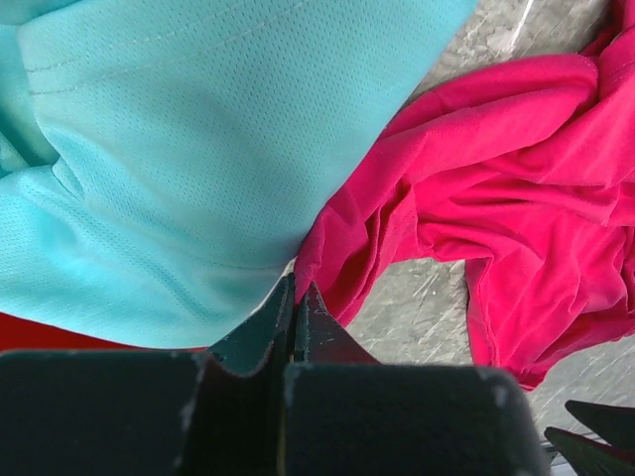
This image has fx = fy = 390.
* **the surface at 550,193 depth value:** 309 mm
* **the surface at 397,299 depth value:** 337 mm
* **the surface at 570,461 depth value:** 366 mm
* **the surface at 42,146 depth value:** 133 mm
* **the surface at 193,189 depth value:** 123 mm
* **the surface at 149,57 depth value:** 97 mm
